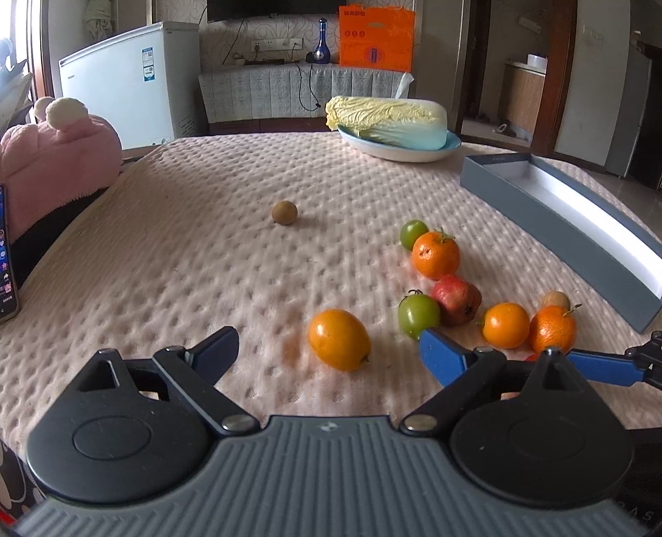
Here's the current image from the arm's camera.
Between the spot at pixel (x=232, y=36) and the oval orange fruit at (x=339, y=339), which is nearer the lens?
The oval orange fruit at (x=339, y=339) is nearer.

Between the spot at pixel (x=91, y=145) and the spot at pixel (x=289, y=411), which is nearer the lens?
The spot at pixel (x=289, y=411) is nearer.

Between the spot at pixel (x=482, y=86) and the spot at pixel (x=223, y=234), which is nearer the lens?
The spot at pixel (x=223, y=234) is nearer.

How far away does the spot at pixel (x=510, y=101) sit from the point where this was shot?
It's roughly 2711 mm from the lens.

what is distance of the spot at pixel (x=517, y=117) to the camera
Maybe 2644 mm.

